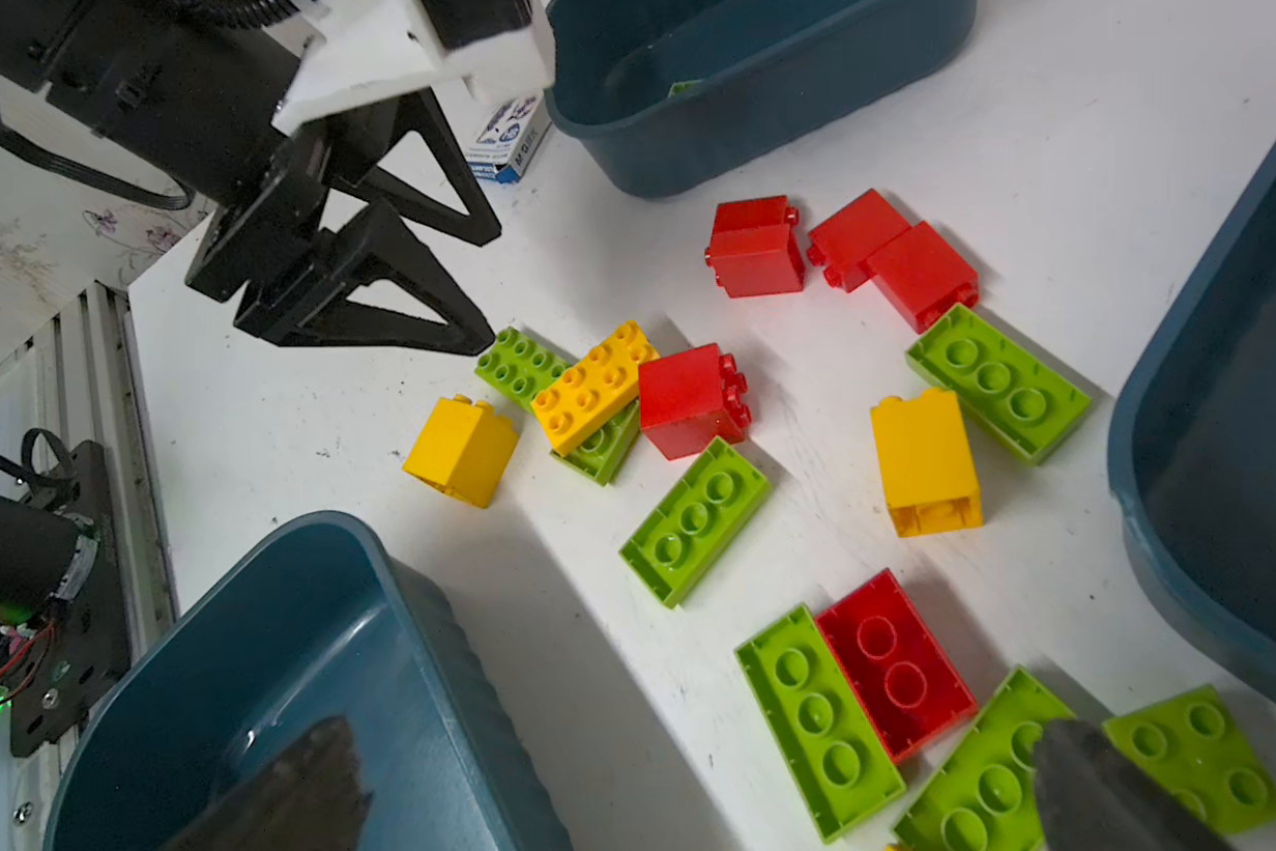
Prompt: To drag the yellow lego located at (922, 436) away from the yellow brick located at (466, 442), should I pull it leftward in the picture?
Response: no

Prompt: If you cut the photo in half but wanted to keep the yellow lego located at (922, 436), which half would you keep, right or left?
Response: right

